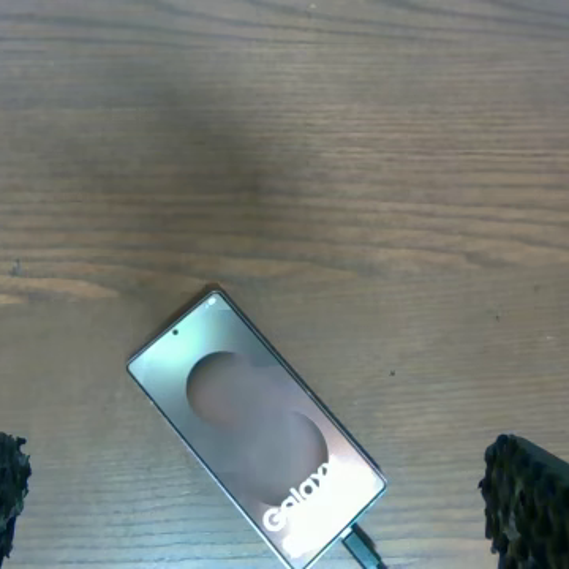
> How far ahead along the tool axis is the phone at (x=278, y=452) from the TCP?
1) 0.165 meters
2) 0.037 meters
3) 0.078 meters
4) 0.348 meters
1)
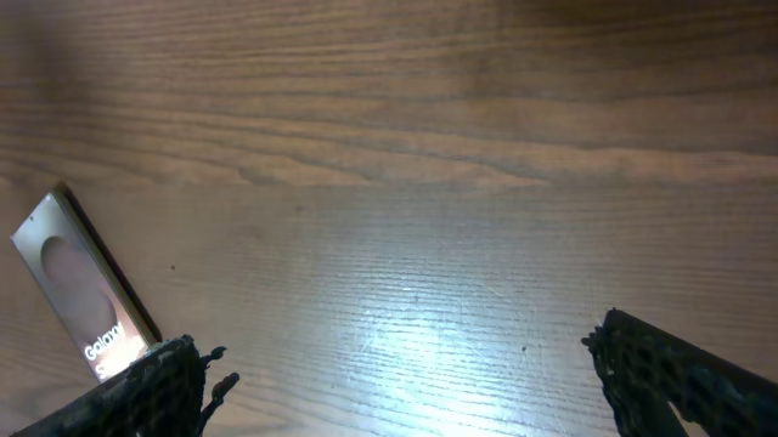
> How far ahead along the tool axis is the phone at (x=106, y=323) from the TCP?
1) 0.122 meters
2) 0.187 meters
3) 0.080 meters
2)
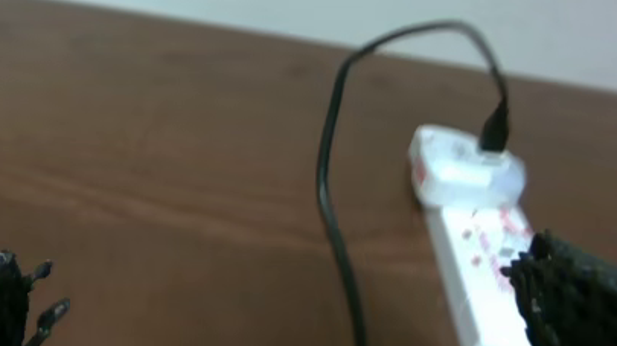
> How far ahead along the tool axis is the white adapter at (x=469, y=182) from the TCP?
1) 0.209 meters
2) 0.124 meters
1)
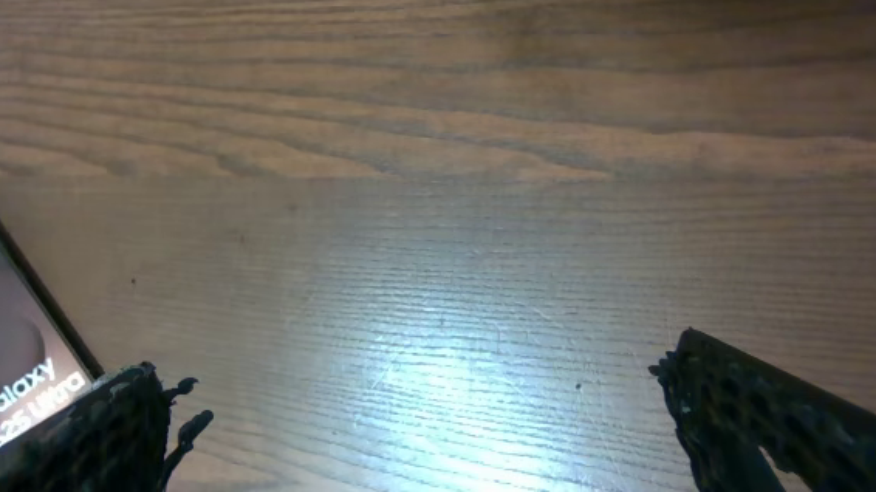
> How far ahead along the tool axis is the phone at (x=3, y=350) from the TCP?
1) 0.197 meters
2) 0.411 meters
1)
